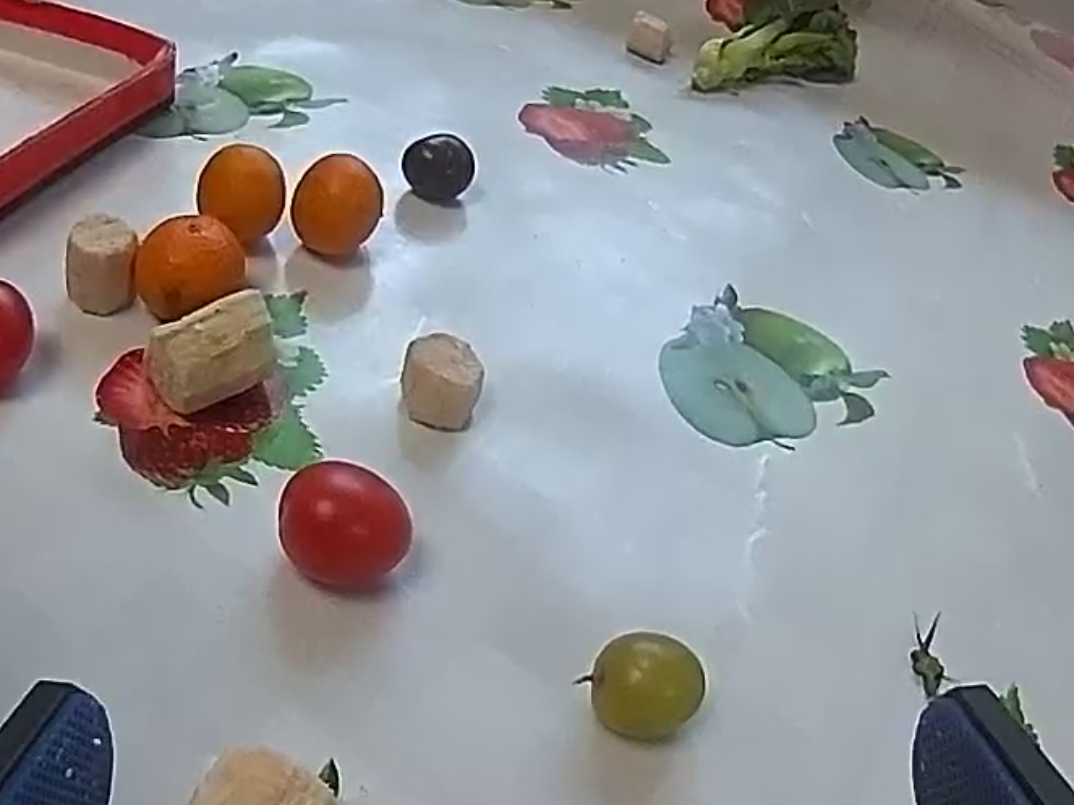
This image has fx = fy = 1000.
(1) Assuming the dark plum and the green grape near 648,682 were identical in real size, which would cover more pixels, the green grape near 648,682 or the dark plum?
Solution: The green grape
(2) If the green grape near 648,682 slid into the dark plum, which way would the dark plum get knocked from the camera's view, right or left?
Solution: Left
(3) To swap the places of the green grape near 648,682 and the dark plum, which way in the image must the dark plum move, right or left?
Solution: Right
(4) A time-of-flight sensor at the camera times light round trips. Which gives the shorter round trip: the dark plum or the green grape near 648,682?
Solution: The green grape
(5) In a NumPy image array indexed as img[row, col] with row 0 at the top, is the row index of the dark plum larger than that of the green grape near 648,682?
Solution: No
